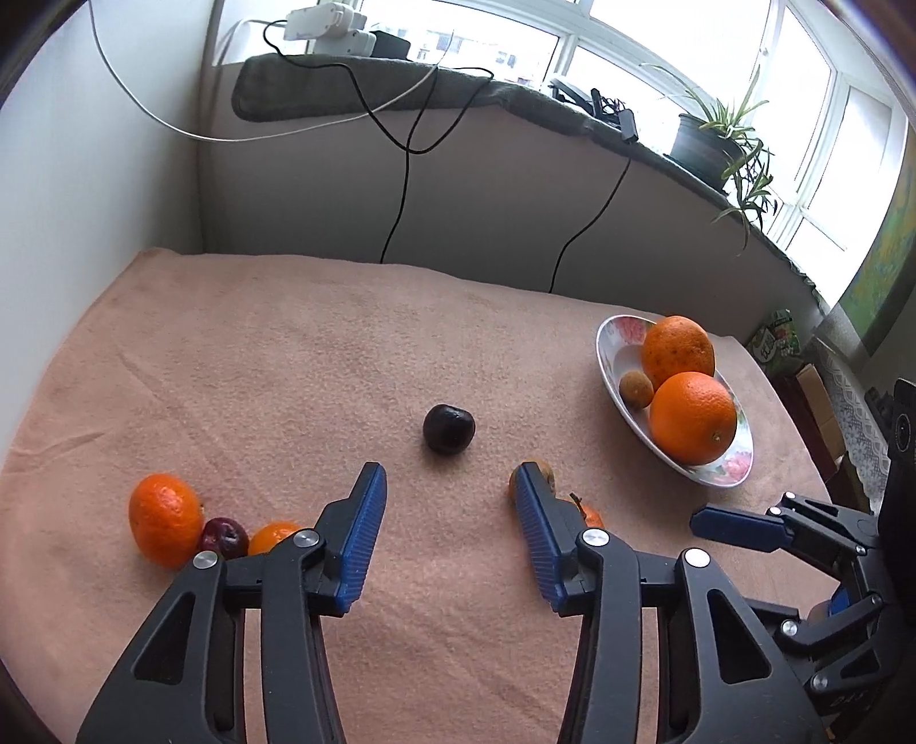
Query: With y measured downward from the top of the image, whose center has the lower y number, the potted plant or the dark purple fruit at pixel column 450, row 427?
Result: the potted plant
Query: Suppose a hand passes sideways just in front of the lens, blocking the dark purple fruit at pixel column 450, row 427 later than the potted plant. From which side, right or left, did it enter?
Result: right
Query: Would the flowered white plate at pixel column 622, row 334 appear on the left or right if this photo were shown mirrored?
Result: left
Query: Which would survive longer if the image were gradually cropped from the left: the dark purple fruit at pixel column 450, row 427 or the potted plant?
Result: the potted plant
Query: Which of the potted plant or the dark purple fruit at pixel column 450, row 427 would a ball rolled straight from the camera at constant speed take longer to hit, if aimed at each in turn?
Result: the potted plant
